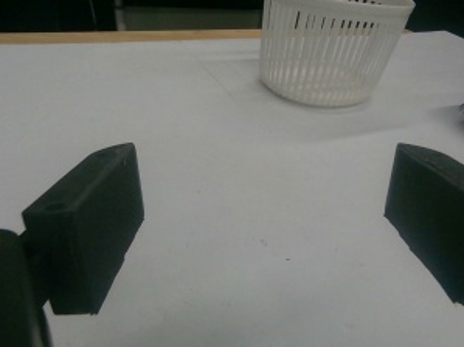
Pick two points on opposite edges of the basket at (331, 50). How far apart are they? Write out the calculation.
Physical size ≈ 12.4 cm
Edge pixels: (259, 53), (391, 53)
Size in pixels = 391 − 259 = 132 px
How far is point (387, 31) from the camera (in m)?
0.290
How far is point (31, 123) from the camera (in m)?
0.243
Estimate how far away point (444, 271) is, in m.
0.082
